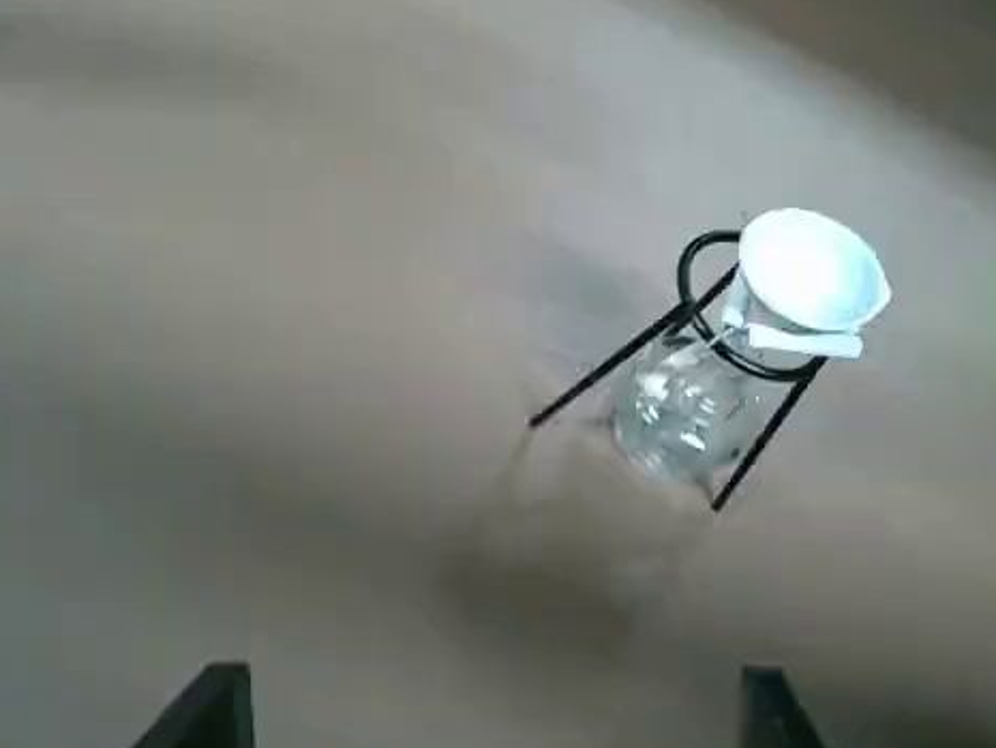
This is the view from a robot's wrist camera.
In a top-to-bottom list of what's in the photo, would the crucible be placed after the alcohol lamp?
No.
Say the clay triangle is blown leftward. Does it drift toward the middle or the edge of the image?
The middle.
